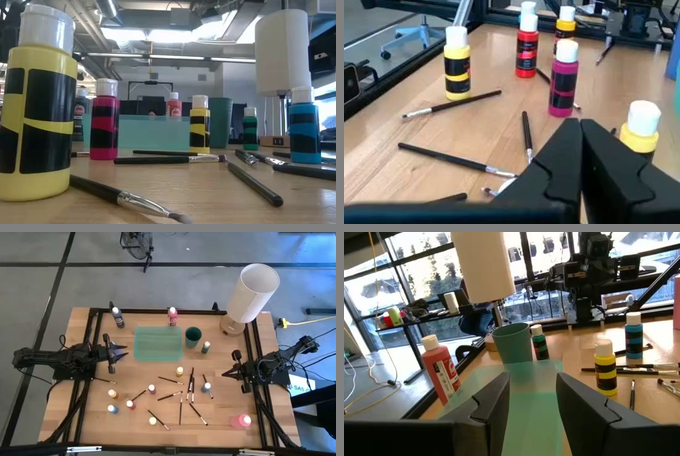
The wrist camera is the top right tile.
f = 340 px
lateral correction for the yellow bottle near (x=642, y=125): Right.
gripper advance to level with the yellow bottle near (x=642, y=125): 16.3 cm.
